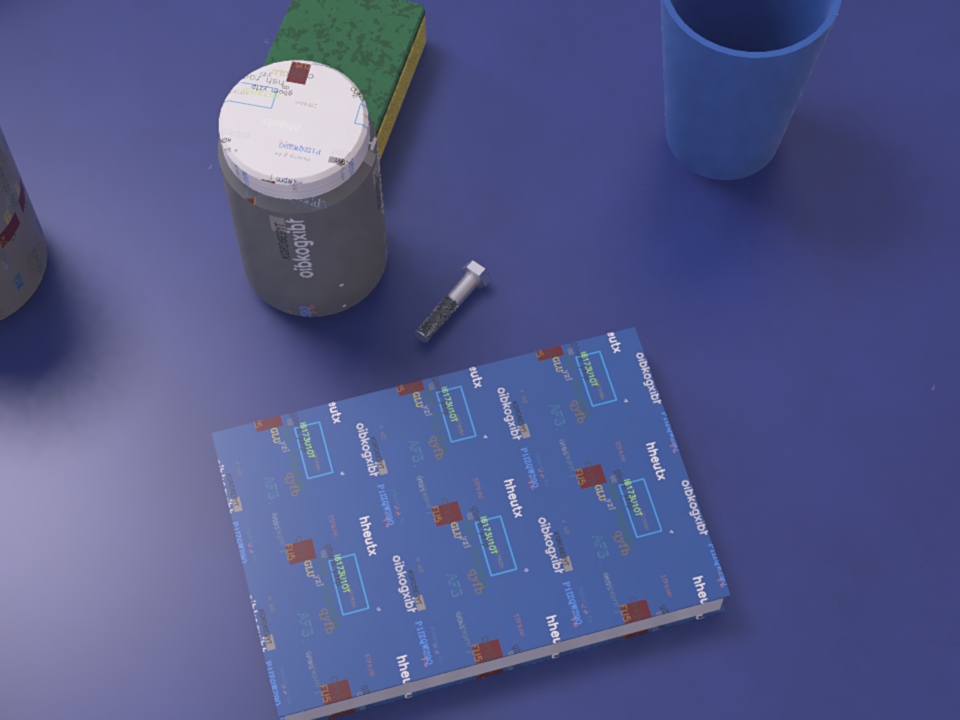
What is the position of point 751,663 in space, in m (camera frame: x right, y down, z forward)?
(0.115, 0.128, 0.810)

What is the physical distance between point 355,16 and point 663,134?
160 millimetres

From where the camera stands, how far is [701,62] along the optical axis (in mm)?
829

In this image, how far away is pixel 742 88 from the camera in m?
0.84

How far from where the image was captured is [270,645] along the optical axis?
0.79m

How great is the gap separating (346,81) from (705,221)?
20.0cm

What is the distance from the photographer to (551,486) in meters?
0.82

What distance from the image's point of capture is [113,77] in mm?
949

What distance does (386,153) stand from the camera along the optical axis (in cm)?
92.7

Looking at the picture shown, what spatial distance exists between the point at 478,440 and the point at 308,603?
103 millimetres

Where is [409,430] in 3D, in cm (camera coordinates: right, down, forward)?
(-3.1, 3.1, 83.7)

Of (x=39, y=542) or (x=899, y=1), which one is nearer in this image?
(x=39, y=542)

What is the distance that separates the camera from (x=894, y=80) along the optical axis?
0.94 meters

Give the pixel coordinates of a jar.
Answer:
(304, 187)

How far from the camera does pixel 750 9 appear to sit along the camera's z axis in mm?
893

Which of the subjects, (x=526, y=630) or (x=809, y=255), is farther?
(x=809, y=255)

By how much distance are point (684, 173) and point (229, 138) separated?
9.43 inches

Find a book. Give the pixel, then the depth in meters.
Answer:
(465, 526), 0.817 meters

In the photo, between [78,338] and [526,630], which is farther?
[78,338]
